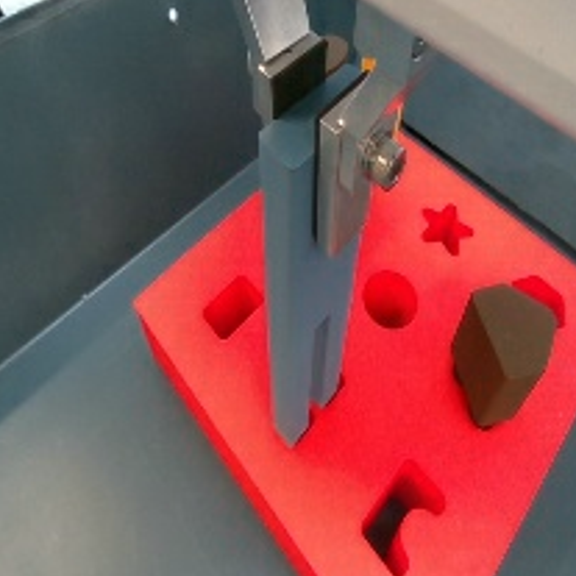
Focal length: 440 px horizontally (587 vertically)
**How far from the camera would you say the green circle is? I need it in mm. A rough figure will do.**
can't see any green circle

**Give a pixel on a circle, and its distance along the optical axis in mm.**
(385,296), 305 mm

